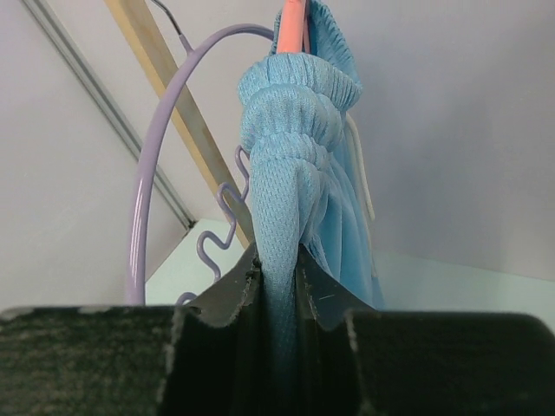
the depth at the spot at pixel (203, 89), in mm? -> The spot at pixel (203, 89) sits about 583 millimeters away.
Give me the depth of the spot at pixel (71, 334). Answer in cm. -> 3.3 centimeters, roughly.
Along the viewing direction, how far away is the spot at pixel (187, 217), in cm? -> Looks like 96.1 centimeters.
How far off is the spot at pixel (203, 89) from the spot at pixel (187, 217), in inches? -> They're about 18.1 inches apart.
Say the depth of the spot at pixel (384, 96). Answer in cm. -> 43.2 centimeters.
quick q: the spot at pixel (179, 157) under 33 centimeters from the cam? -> Nope
